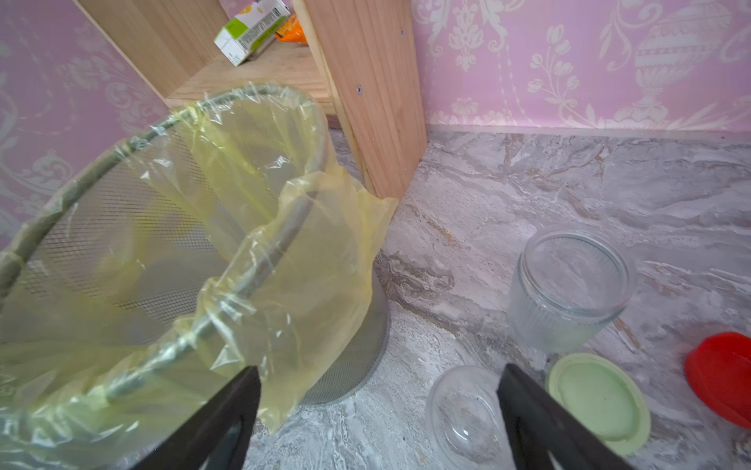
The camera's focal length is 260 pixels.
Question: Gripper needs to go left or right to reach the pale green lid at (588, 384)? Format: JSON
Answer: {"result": "right"}

